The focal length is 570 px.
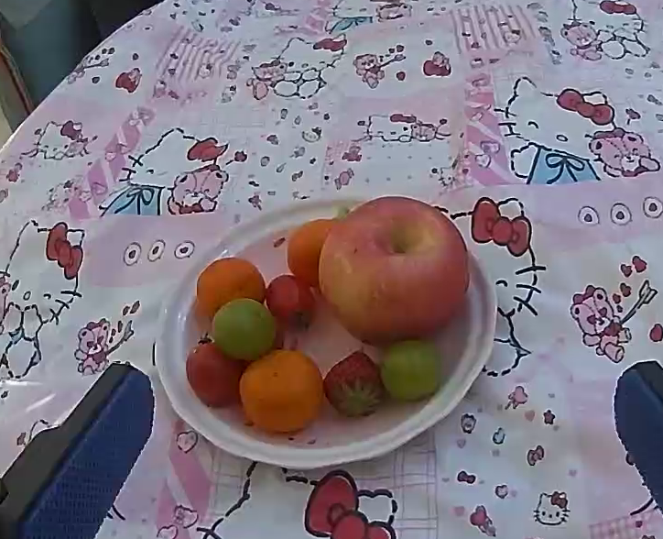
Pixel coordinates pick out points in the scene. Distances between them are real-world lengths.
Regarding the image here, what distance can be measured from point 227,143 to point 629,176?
32.9 centimetres

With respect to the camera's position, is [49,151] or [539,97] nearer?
[539,97]

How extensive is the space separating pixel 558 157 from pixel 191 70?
0.402 meters

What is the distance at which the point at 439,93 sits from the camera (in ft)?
1.592

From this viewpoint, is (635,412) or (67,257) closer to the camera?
(635,412)

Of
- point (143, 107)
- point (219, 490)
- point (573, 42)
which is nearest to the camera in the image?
point (219, 490)

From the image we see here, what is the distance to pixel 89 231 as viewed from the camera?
1.358 ft

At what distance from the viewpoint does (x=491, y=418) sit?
0.887 ft

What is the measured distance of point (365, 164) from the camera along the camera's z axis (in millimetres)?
422

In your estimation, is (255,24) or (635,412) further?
(255,24)

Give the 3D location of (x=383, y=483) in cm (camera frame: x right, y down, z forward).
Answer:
(2.3, 10.5, 26.3)

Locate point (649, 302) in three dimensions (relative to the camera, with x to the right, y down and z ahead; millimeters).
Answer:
(177, 22, 282)

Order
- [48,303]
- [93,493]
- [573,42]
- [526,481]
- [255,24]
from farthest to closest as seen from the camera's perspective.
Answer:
[255,24], [573,42], [48,303], [526,481], [93,493]

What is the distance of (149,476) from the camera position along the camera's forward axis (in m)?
0.283

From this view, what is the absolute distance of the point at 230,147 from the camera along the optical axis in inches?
18.65

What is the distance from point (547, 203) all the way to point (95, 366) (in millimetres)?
319

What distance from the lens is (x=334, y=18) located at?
0.647 m

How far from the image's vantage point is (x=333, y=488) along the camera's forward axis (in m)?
0.266

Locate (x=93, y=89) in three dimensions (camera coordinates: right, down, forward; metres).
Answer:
(-0.255, -0.183, 0.540)

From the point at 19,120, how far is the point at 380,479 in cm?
60.1

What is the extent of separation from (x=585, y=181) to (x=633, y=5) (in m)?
0.325

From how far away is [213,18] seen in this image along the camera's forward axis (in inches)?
25.98

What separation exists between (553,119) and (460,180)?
10.4cm
